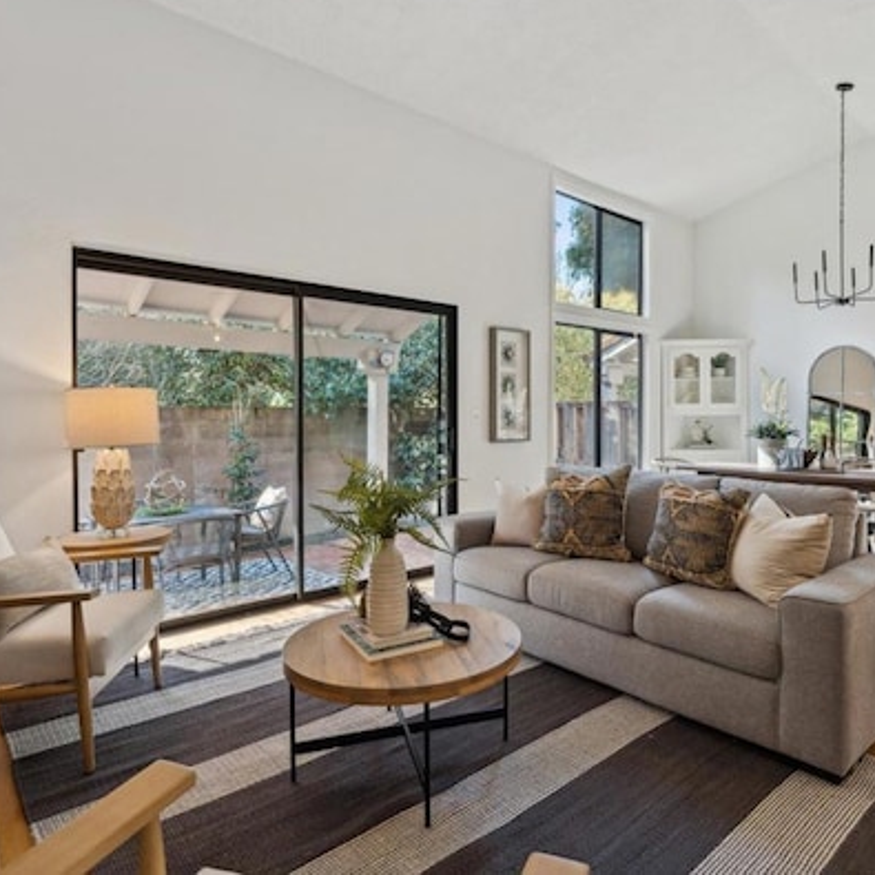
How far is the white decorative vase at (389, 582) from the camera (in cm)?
232.2
